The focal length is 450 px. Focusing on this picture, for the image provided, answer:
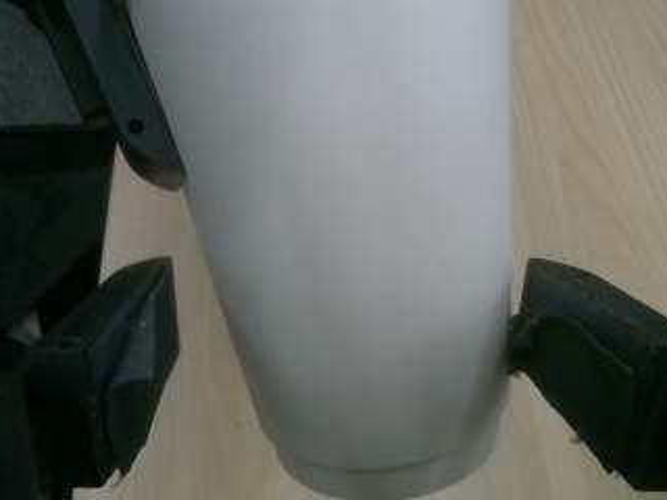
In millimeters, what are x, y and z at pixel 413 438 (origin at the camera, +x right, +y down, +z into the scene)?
(18, 42, 103)

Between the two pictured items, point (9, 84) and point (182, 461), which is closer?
point (182, 461)

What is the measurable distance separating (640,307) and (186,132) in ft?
0.290

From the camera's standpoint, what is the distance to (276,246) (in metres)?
0.075

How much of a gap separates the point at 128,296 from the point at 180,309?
122mm

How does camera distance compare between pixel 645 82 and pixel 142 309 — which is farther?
pixel 645 82

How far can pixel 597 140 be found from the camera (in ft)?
0.887

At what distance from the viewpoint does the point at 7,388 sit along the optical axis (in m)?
0.058

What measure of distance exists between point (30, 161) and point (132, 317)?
0.387 metres

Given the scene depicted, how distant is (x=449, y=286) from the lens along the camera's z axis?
0.254 feet

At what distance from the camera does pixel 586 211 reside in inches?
9.85

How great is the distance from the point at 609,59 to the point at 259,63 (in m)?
0.312

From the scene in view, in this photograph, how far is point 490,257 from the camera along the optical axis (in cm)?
8.1

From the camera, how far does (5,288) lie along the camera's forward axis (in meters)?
0.252

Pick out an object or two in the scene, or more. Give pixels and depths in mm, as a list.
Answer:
- cup (353, 209): 71 mm

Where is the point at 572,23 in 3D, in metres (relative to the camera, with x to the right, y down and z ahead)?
(0.154, -0.147, 0.303)

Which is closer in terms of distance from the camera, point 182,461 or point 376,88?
point 376,88

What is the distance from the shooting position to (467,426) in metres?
0.097
